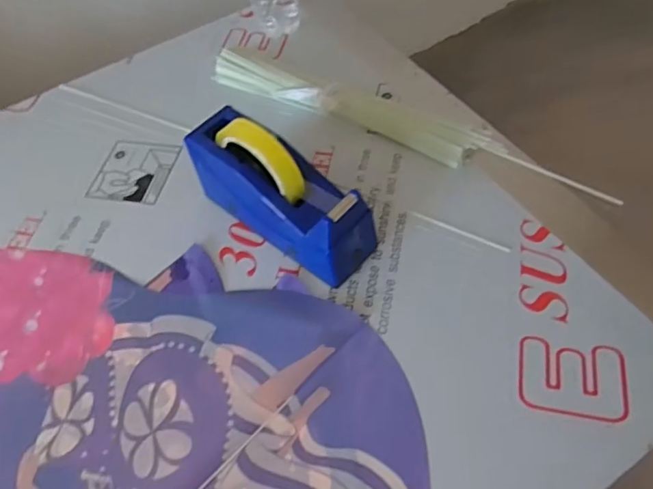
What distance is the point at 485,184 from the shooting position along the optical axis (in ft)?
1.97

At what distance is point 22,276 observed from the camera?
2.007 ft

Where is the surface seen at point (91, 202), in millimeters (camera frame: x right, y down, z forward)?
(-278, -50, 663)

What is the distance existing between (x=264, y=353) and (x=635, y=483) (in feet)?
2.16

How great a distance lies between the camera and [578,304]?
514 millimetres

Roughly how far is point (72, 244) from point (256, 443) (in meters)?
0.33

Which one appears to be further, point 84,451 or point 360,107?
point 360,107

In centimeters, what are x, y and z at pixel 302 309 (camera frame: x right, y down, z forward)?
(-2.4, 6.5, 54.6)

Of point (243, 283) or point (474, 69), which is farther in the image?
point (474, 69)

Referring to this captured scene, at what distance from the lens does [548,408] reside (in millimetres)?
456

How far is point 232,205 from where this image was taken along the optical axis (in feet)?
1.91

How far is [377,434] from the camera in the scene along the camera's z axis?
0.47 m

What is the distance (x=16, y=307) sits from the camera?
0.59 metres

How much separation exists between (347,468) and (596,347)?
252 millimetres

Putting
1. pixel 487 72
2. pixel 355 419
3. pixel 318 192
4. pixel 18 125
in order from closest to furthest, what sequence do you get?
pixel 355 419
pixel 318 192
pixel 18 125
pixel 487 72

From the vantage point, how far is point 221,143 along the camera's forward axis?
0.54m

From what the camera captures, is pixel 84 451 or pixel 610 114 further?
pixel 610 114

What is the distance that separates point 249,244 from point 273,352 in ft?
0.45

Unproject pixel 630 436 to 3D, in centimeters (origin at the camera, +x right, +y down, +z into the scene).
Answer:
(25.7, 16.2, 44.6)

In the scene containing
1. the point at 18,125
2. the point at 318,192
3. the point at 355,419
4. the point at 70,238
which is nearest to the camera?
the point at 355,419

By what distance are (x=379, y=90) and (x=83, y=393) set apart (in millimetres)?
500

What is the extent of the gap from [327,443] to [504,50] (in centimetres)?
124.6

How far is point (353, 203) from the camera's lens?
0.49m
